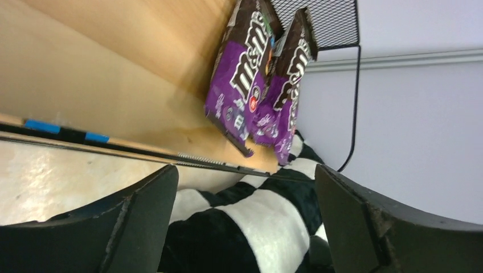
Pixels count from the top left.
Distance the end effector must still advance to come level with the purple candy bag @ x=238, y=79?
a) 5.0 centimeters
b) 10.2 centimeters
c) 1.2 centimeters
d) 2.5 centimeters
a)

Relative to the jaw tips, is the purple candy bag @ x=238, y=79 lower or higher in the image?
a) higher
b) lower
a)

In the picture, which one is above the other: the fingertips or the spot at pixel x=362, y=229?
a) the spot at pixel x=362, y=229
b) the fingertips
b)

